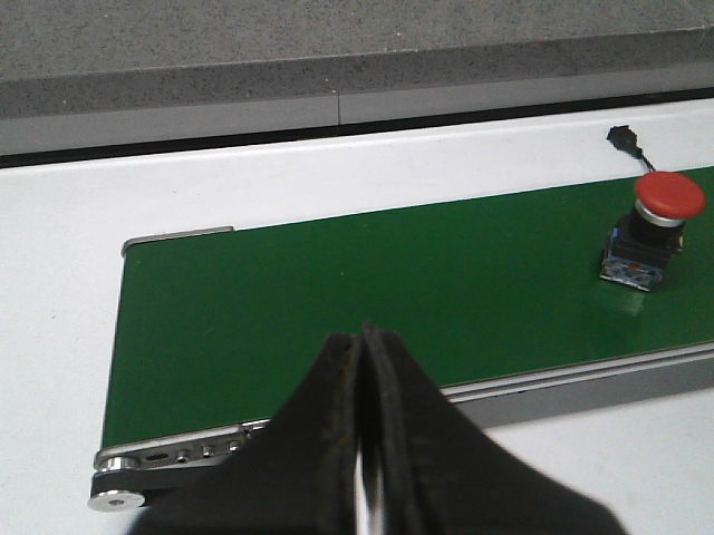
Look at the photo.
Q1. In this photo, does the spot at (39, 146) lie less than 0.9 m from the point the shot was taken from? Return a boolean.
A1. true

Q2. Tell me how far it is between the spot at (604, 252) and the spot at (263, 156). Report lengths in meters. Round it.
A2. 0.34 m

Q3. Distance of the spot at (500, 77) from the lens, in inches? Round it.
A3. 22 in

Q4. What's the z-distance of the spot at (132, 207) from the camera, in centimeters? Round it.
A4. 51 cm

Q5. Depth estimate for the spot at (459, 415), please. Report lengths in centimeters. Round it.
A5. 8 cm

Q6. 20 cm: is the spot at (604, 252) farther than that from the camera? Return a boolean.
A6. true

